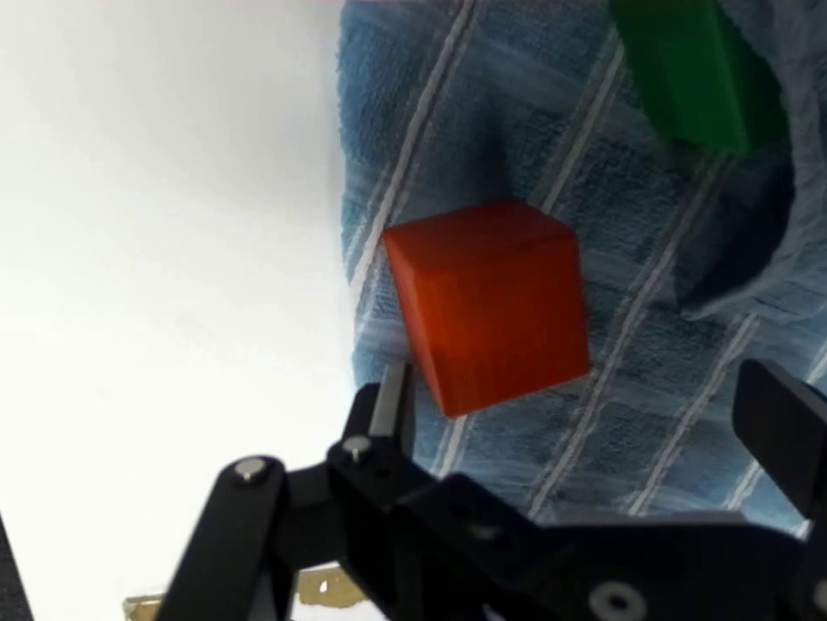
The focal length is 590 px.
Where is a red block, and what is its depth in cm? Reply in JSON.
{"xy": [481, 260], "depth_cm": 16.4}
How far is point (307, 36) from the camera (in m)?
0.178
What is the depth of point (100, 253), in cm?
18.8
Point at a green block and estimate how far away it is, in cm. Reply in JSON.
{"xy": [707, 84], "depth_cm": 17.0}
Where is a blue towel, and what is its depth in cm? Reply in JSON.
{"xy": [814, 253], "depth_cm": 17.7}
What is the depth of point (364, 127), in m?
0.180
